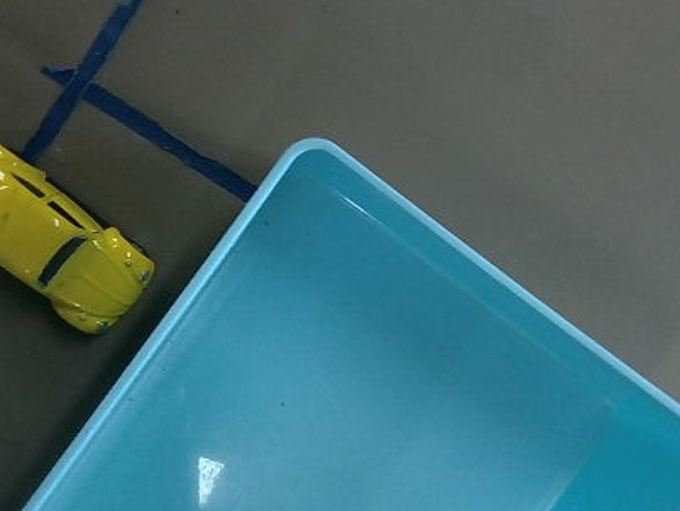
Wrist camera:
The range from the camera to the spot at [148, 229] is 398 mm.
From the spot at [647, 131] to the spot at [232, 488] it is 292 mm.
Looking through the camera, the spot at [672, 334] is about 436 mm away.
